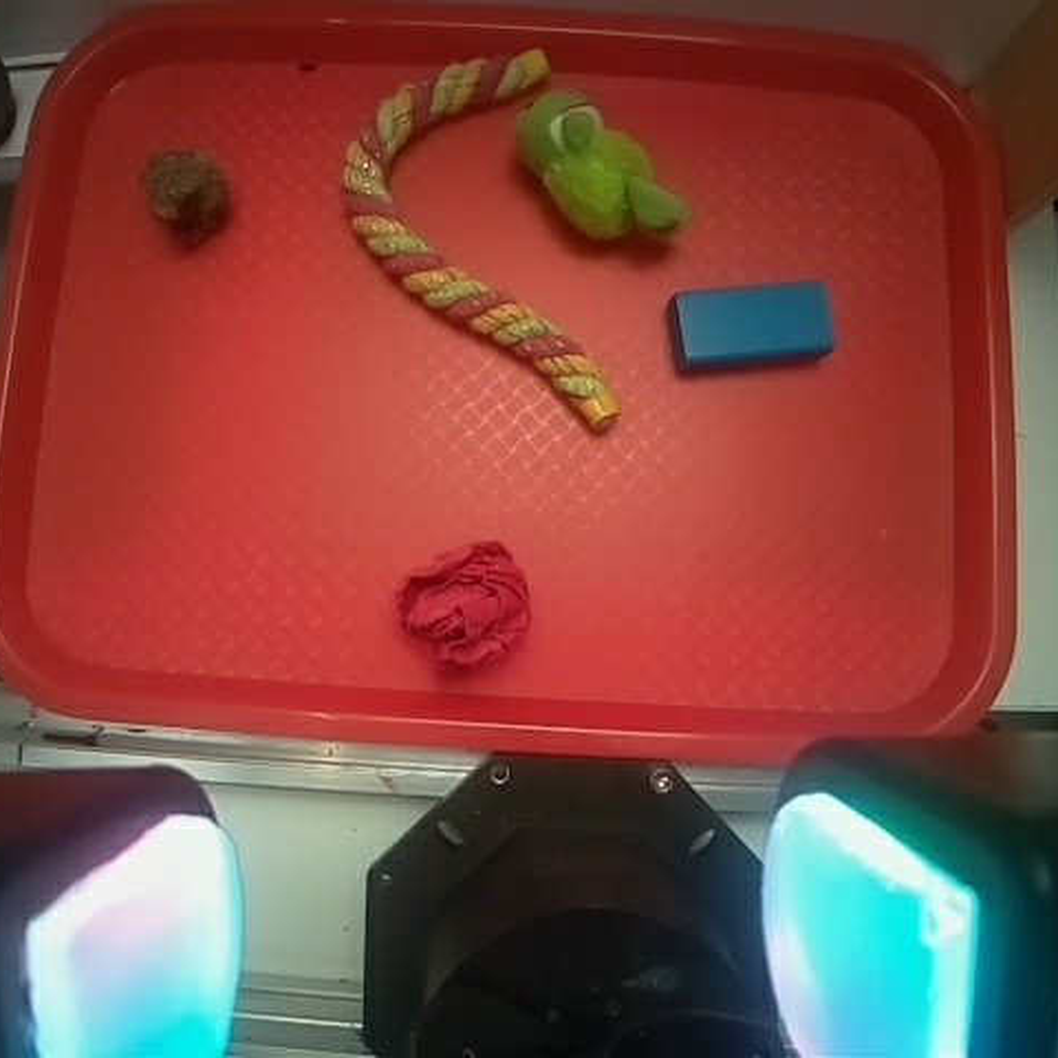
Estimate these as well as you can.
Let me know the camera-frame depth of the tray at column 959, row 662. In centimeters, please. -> 27.9 centimeters.
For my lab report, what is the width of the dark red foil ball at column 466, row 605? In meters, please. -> 0.043 meters.
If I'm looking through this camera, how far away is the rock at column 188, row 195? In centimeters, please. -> 27.9 centimeters.
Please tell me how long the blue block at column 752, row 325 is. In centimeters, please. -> 6.4 centimeters.
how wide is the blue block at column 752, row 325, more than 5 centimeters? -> No.
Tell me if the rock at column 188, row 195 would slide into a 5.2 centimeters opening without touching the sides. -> Yes.
